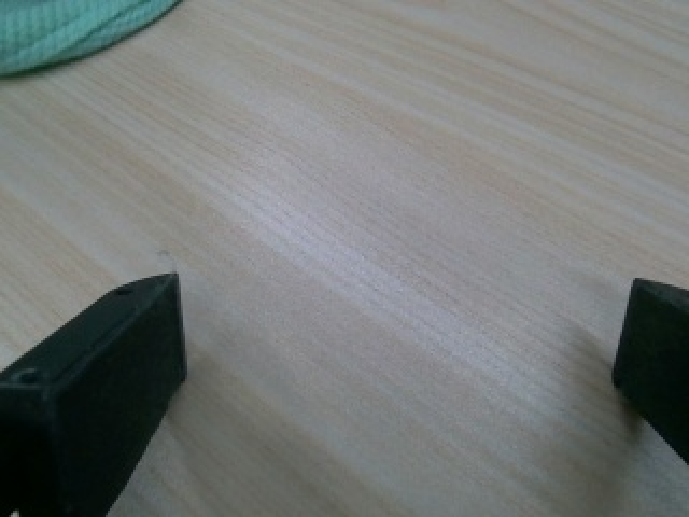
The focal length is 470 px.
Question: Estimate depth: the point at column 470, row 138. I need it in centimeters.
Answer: Roughly 12.8 centimeters.

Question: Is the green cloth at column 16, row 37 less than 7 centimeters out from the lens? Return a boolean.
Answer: false

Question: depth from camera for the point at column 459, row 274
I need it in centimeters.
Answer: The point at column 459, row 274 sits about 10.9 centimeters away.

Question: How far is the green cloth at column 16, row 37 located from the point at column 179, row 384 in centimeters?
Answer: About 11.9 centimeters.

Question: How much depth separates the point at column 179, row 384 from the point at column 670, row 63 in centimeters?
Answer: The gap is 4.3 centimeters.

